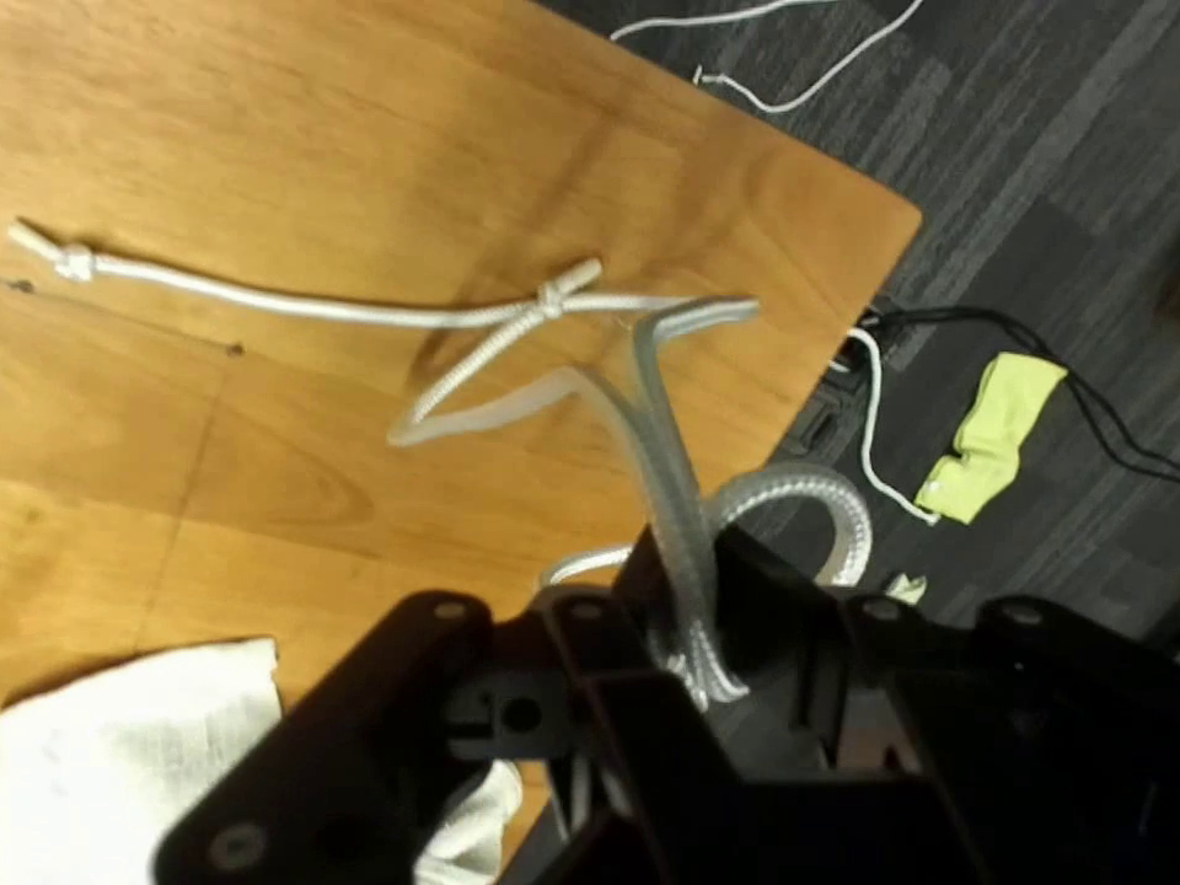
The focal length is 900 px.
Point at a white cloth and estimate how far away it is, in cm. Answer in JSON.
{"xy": [114, 747], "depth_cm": 38.3}
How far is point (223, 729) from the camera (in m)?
0.394
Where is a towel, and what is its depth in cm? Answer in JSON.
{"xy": [967, 477], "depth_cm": 170.8}
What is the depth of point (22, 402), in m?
0.313
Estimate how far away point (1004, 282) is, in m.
1.487
